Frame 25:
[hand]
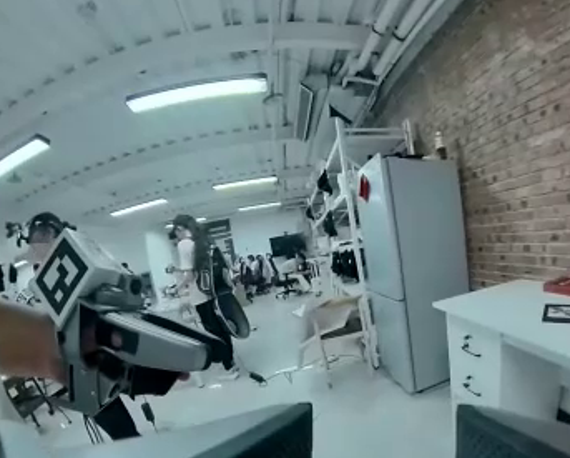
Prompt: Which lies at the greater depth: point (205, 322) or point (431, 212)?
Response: Point (205, 322), it's more distant.

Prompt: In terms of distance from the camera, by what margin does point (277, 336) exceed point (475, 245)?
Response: The gap is 188 cm.

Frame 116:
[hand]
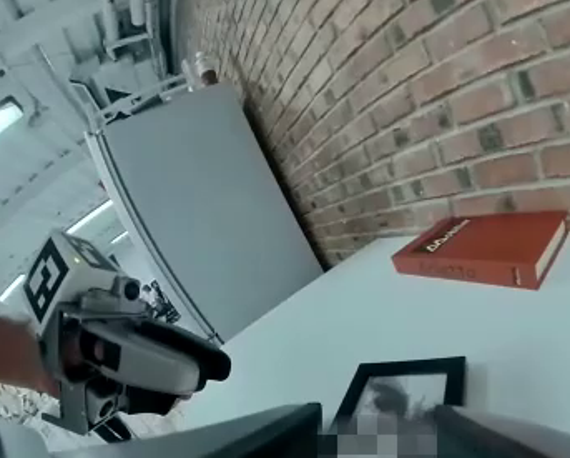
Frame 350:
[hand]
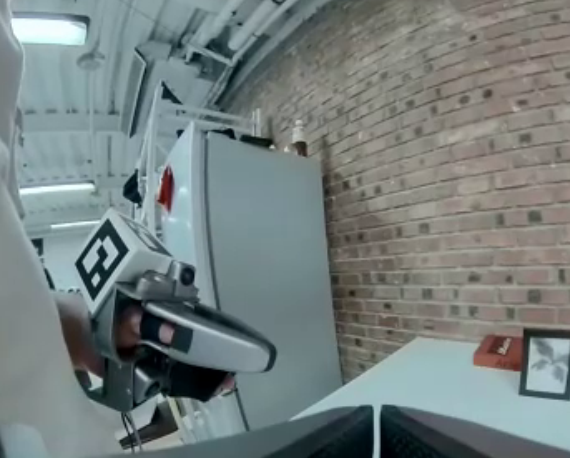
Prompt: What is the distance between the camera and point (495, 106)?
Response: Somewhere near 58 cm.

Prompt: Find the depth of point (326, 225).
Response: Roughly 120 cm.

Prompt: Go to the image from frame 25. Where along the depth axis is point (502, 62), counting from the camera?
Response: Estimated at 93 cm.

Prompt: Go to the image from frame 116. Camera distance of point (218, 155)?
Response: 98 cm or so.

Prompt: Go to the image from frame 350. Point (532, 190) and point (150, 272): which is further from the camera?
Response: That would be point (532, 190).

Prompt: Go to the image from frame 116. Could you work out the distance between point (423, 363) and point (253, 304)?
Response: Looks like 83 cm.

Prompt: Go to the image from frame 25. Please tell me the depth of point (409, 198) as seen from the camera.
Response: 132 cm, roughly.

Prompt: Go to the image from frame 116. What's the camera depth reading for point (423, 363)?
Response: About 18 cm from the camera.

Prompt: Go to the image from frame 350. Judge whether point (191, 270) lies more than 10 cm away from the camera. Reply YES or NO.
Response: YES

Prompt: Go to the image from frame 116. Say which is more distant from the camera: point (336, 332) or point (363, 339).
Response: I'd go with point (336, 332).

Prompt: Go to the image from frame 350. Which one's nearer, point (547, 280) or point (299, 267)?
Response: That's point (547, 280).

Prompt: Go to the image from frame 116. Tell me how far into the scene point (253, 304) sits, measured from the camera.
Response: Around 95 cm.

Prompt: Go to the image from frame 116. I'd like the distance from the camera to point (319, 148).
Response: About 79 cm.

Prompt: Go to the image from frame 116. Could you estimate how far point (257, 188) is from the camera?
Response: Roughly 101 cm from the viewpoint.

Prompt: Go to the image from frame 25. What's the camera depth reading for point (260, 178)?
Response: Depth: 490 cm.

